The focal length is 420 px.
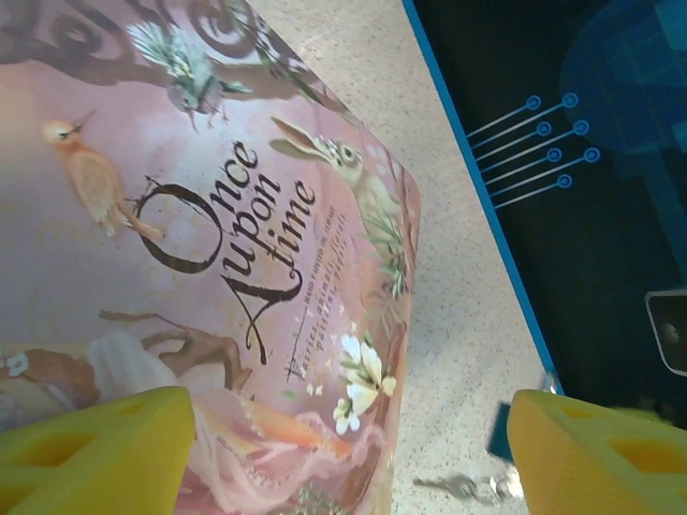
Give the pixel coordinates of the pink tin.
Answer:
(216, 215)

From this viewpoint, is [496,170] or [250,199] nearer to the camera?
[250,199]

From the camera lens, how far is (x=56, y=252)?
9.5 centimetres

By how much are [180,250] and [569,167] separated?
1.804 feet

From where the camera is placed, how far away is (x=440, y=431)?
329 mm

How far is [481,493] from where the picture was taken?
1.132ft

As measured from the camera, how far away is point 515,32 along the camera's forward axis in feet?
1.784

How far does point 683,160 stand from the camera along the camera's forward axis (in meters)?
0.467

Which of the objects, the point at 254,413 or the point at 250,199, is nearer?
the point at 254,413

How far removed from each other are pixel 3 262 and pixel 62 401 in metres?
0.032

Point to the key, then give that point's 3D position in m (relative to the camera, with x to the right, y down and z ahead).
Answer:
[456, 488], at (0.088, 0.181, 0.323)

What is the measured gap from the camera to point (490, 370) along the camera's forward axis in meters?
0.421

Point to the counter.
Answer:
(472,355)

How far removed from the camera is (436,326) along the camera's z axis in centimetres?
37.1

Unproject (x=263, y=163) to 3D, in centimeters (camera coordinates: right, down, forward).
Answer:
(-2.9, -3.3, 15.0)

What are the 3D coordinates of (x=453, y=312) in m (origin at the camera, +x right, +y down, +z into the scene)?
(0.106, 0.054, 0.402)

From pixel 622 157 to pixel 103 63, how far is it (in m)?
0.561

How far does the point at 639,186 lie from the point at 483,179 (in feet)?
0.618

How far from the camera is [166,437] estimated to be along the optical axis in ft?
0.269

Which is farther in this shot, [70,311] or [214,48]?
[214,48]
